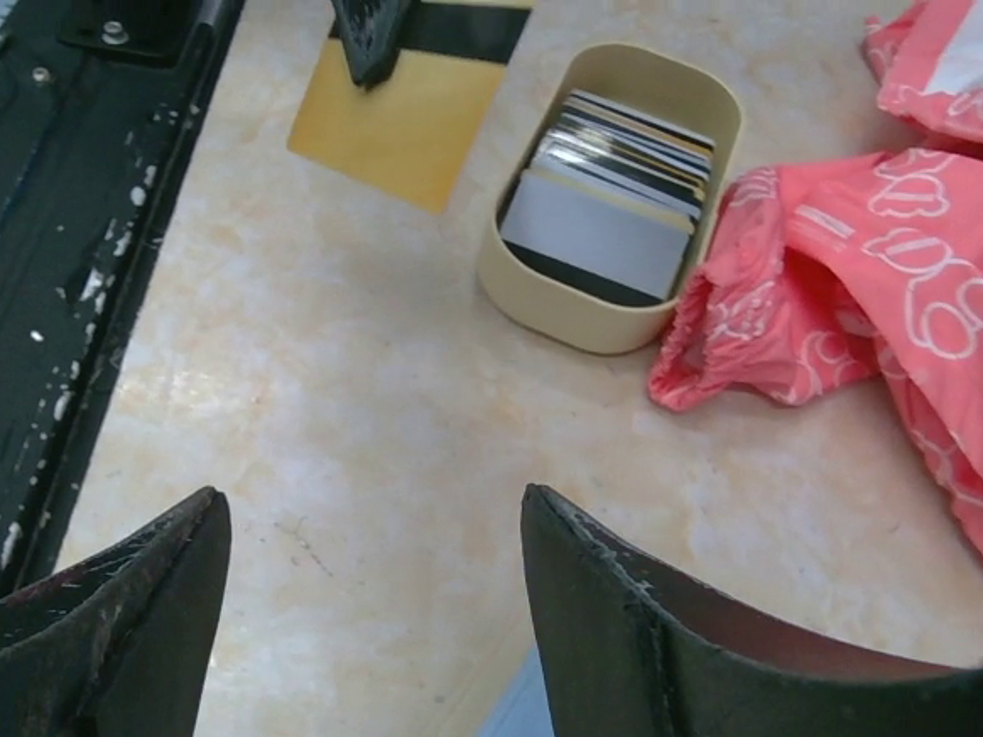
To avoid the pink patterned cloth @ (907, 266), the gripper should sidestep left.
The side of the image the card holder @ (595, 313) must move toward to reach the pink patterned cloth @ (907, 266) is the right.
